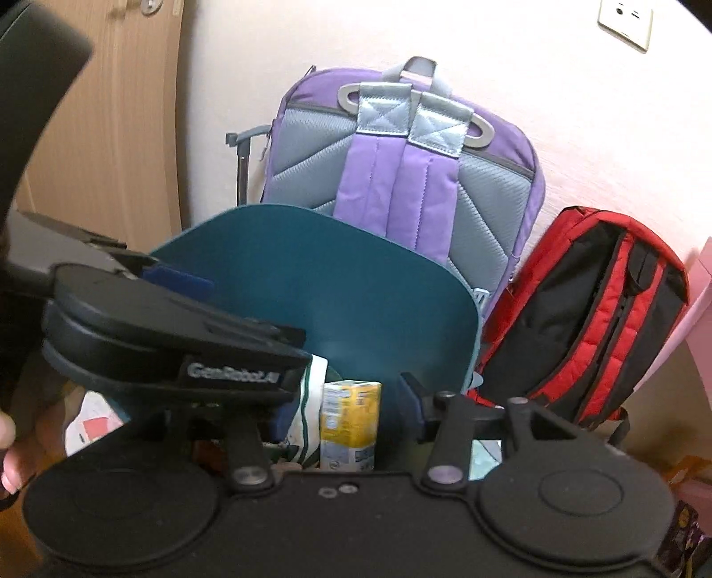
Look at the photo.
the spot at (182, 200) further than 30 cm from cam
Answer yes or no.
Yes

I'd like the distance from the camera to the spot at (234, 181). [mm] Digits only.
616

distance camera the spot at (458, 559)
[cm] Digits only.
3.6

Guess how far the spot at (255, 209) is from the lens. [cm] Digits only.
27.9

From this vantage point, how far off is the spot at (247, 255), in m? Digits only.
0.299

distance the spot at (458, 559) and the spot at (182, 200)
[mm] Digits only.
838

